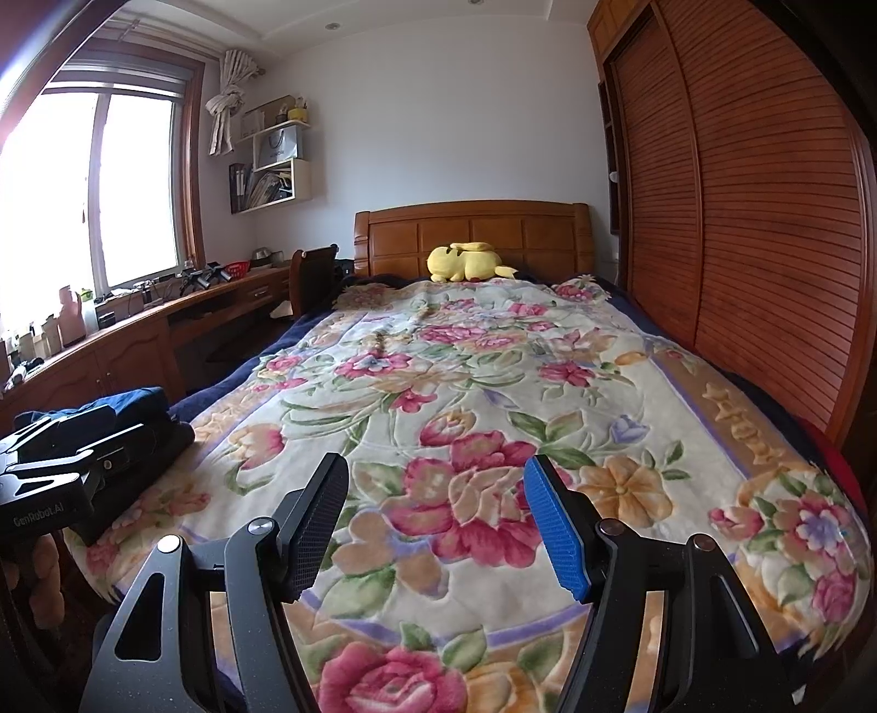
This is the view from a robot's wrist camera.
Report the depth value at the yellow plush toy at (464, 261).

~1645 millimeters

dist the yellow plush toy at (464, 261) to the flowered blanket at (437, 605)?

~1589 millimeters

If you measured the yellow plush toy at (464, 261) with a tape, what would you get along its longest side?

~376 millimeters

Can you tell how far the flowered blanket at (437, 605) is from the camera?

~272 millimeters

